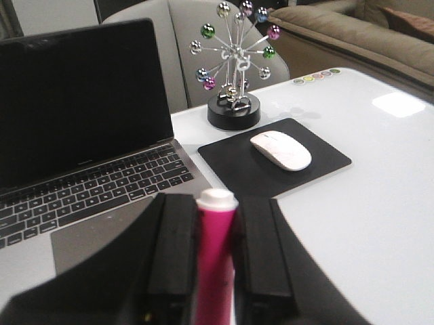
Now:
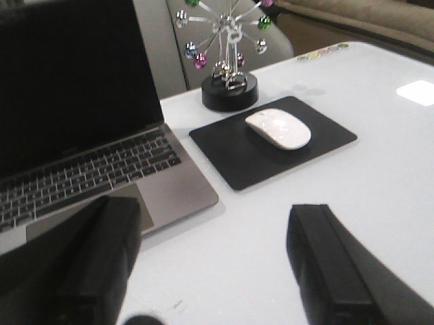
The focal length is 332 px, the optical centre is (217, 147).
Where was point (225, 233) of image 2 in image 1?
hidden
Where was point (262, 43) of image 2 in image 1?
[266, 70]
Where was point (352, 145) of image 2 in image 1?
[349, 169]
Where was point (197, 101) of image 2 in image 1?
[203, 117]
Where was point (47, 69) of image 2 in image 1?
[72, 86]
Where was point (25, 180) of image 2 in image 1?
[44, 189]
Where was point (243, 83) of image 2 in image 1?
[247, 105]
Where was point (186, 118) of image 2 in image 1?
[194, 134]
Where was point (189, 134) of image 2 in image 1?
[198, 150]
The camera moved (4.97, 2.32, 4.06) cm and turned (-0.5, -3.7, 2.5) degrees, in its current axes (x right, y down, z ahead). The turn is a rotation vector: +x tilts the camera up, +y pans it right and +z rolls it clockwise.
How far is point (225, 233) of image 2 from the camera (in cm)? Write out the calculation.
Match in image 1: hidden, so can't triangulate
Depth by eye: about 37.5 cm
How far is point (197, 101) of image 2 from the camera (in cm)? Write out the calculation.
Match in image 1: (203, 117)
Lens distortion: small
Corrected for the turn = (203, 117) rotated by (0.5, 3.7, -2.5) degrees = (223, 114)
Shift in x = 223 - 197 = 26 px
Pixels from centre = 223 - 217 = 6 px
Depth = (focal length * move right - pixels from centre * move ahead) / shift = (332 * 4.97 - 6 * 4.06) / 26 = (1650.04 - 24.36) / 26 = 1625.68 / 26 = 62.5 cm
